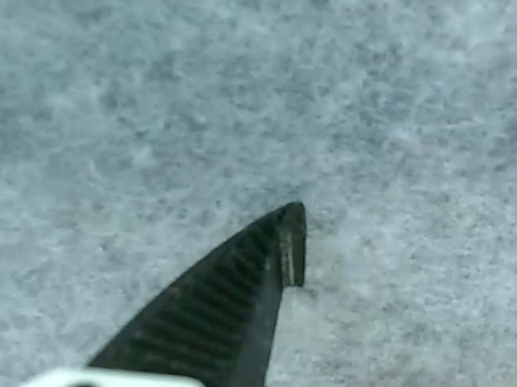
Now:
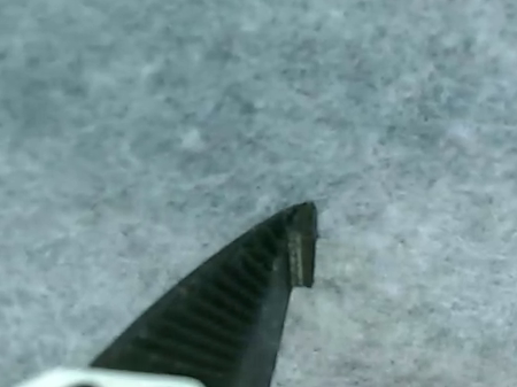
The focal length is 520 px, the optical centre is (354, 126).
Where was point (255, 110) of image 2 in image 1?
[202, 127]
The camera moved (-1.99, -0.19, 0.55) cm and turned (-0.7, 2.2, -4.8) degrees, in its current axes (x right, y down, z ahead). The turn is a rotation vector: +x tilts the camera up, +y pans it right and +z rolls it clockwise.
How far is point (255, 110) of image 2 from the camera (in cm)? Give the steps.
Match in image 1: (202, 127)
Lens distortion: small
Without the rotation = (202, 127) rotated by (0.7, -2.2, 4.8) degrees = (181, 107)
Shift in x = 181 - 255 = -74 px
Pixels from centre = 181 - 354 = -173 px
Depth = (focal length · move right - pixels from centre · move ahead) / shift = (520 · (-1.99) - (-173) · 0.55) / (-74) = (-1034.8 - (-95.15)) / (-74) = -939.65 / (-74) = 12.7 cm
